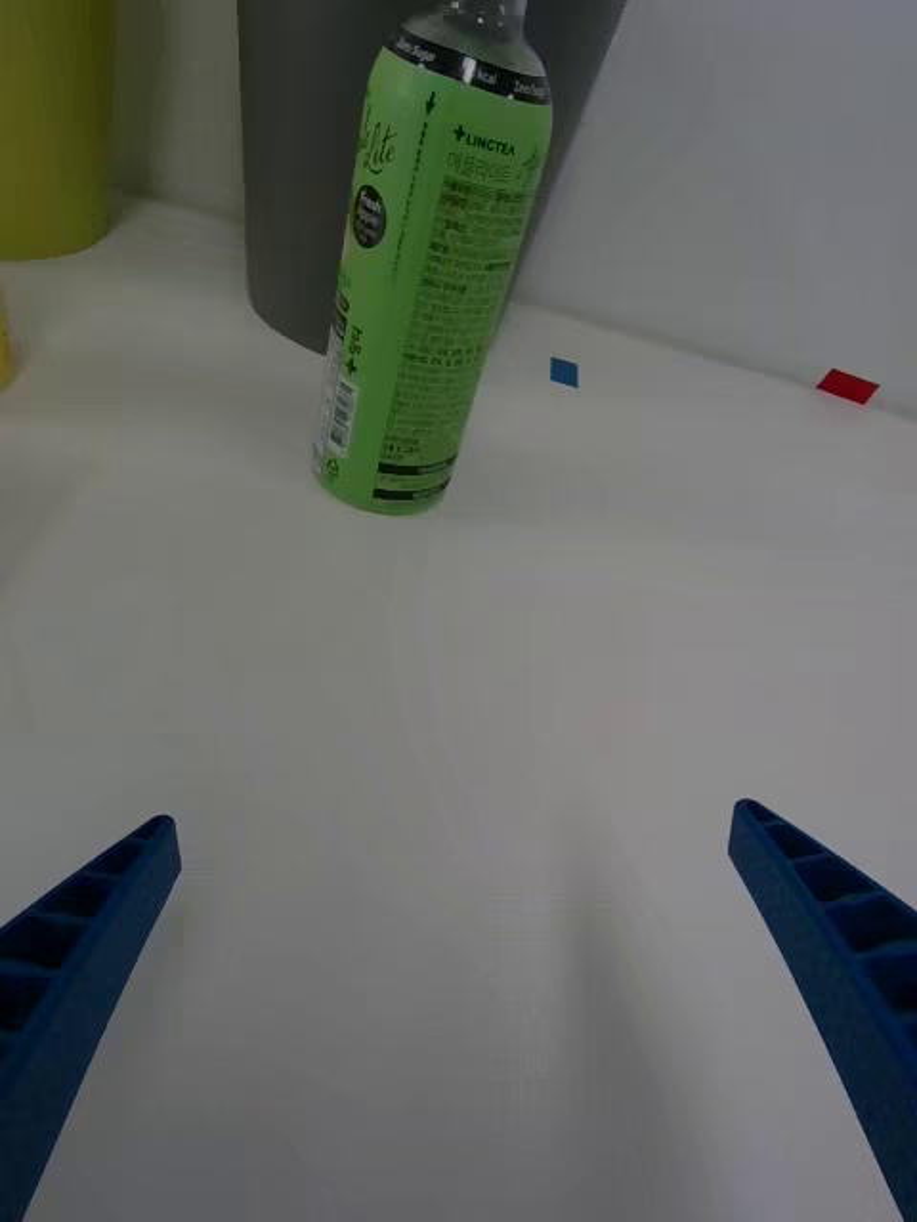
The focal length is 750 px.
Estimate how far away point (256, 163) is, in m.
0.38
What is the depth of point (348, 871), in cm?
20.8
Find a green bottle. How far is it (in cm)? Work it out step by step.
Position in the image: (426, 287)
Edges: (344, 239), (514, 267)
Size in the image = sqrt((514 - 344)**2 + (267 - 239)**2) = 172 px
Actual size ~ 6.1 cm
Distance = focal length * actual size / size in the image = 750 * 6.1 / 172 = 26.6 cm
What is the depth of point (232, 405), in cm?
36.1
